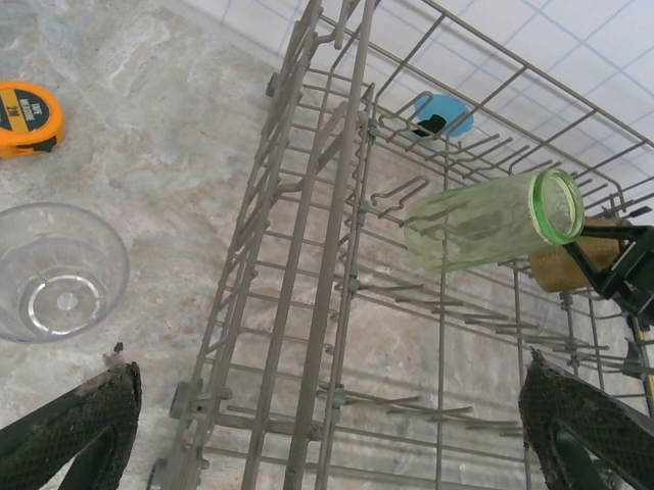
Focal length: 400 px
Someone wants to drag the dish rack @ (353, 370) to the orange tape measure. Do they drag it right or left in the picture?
left
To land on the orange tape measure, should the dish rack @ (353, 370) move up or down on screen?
up
